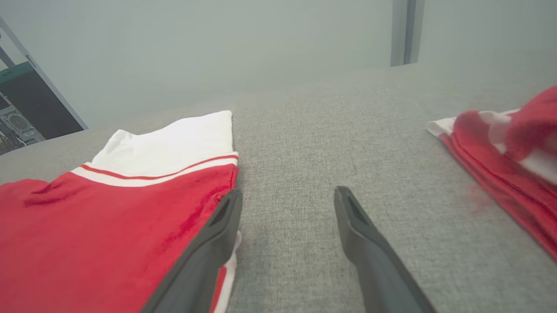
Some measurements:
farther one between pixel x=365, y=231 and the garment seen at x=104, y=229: The garment seen at x=104, y=229
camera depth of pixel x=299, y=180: 14.2 centimetres
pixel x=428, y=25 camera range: 46.3 centimetres
